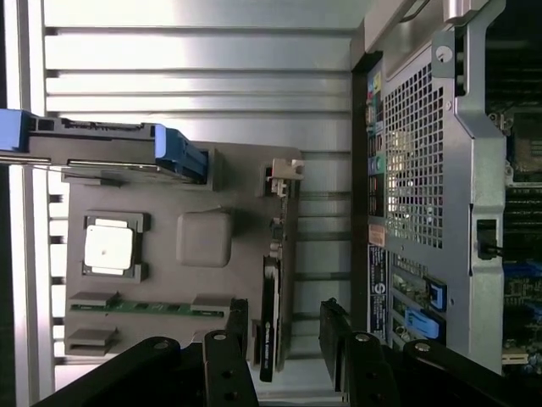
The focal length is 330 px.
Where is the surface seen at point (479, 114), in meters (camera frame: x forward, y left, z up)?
(0.174, -0.110, 0.049)

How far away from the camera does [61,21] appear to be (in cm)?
31.8

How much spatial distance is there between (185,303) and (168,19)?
0.900ft

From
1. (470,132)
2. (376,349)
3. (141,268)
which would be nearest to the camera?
(376,349)

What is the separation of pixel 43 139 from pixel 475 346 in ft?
0.79

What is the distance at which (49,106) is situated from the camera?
31.9 centimetres

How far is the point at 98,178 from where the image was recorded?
10.82 inches

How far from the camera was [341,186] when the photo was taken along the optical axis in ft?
1.08

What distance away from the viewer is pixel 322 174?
32.8 centimetres

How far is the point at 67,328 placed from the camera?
316mm

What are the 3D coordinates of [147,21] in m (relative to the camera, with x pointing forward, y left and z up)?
(0.320, 0.119, 0.180)

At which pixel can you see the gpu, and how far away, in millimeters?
[271,315], 248 millimeters

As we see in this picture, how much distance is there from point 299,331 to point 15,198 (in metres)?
0.30

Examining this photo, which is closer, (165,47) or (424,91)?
(424,91)

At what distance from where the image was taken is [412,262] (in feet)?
0.78

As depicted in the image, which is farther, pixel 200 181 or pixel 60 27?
pixel 60 27

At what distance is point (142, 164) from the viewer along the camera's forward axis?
16.9 cm

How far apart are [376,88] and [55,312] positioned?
36.7cm
